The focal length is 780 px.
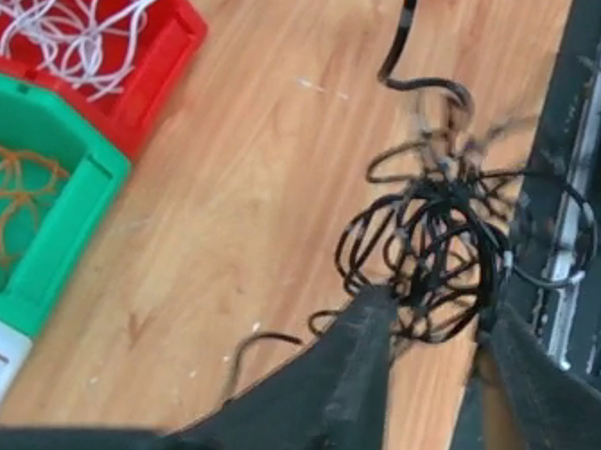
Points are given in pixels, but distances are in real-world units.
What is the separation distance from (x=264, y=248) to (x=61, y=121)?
5.63 inches

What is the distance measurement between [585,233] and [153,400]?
31.4cm

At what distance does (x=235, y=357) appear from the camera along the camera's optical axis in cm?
48.6

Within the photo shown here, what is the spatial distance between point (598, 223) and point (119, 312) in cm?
33.2

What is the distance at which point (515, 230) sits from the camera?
1.787ft

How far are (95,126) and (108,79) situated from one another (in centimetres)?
5.0

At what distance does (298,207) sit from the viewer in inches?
21.04

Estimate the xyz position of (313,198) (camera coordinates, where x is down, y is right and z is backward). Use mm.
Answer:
(-19, 11, -539)

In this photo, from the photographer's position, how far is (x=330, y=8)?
615mm

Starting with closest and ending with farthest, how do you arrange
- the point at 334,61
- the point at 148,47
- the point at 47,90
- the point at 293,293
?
the point at 47,90 < the point at 293,293 < the point at 148,47 < the point at 334,61

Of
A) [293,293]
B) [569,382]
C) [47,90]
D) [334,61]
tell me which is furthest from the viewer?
[334,61]

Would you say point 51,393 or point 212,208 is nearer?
point 51,393

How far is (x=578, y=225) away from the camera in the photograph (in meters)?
0.546

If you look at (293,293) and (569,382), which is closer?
(569,382)

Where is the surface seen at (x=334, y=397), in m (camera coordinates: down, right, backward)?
(0.021, 0.004, -0.094)

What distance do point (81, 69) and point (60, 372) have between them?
7.56 inches

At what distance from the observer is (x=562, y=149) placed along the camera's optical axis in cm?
57.5

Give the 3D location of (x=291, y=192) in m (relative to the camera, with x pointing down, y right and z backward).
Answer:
(-0.022, -0.004, -0.539)

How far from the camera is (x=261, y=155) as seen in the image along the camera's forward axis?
1.807 feet

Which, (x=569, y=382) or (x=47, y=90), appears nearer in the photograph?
(x=569, y=382)

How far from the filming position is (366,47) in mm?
602

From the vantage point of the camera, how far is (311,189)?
1.776 ft

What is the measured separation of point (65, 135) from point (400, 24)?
0.887 ft
